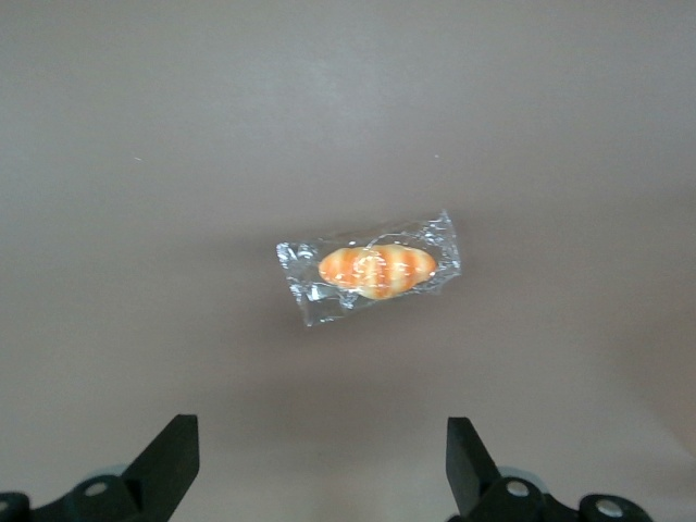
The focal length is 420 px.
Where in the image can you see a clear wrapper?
[375, 271]

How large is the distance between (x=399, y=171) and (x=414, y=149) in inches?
1.13

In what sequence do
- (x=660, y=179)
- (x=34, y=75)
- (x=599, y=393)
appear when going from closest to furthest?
1. (x=34, y=75)
2. (x=660, y=179)
3. (x=599, y=393)

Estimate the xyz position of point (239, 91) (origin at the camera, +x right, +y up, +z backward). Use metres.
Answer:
(-0.118, 0.186, -0.446)

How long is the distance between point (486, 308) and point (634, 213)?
0.204 m

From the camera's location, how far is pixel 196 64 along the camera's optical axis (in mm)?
438

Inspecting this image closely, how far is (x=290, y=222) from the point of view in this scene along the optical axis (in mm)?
484

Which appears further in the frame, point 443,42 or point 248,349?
point 248,349

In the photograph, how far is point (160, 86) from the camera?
1.450ft

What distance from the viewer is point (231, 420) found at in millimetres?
547

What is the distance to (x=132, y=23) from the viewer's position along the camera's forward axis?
426 mm

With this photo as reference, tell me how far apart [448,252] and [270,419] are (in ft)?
1.024

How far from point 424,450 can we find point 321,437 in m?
0.141

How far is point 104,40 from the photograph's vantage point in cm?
42.9

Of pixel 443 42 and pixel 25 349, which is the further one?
pixel 25 349

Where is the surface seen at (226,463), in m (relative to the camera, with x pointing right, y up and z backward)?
(-0.167, -0.264, -0.564)

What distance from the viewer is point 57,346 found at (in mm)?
514

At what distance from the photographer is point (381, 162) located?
47.0 centimetres
